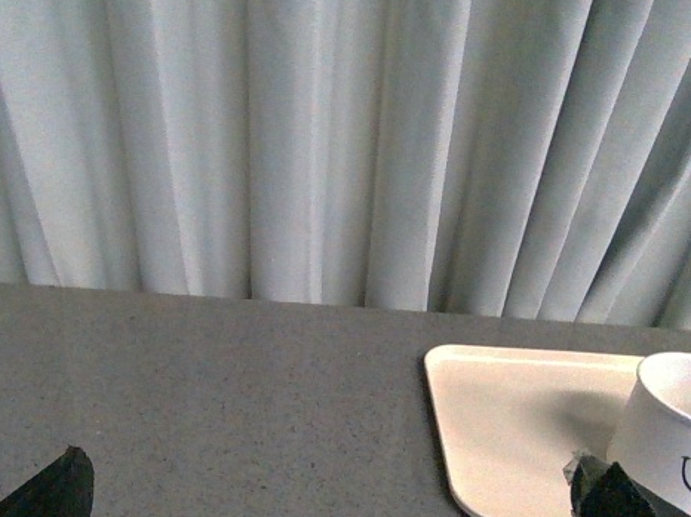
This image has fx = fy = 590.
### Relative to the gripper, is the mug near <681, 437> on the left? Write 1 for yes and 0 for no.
0

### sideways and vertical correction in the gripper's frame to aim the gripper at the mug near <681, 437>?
0.235 meters to the right, 0.153 meters down.

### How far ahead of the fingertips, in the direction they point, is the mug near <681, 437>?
0.199 meters.

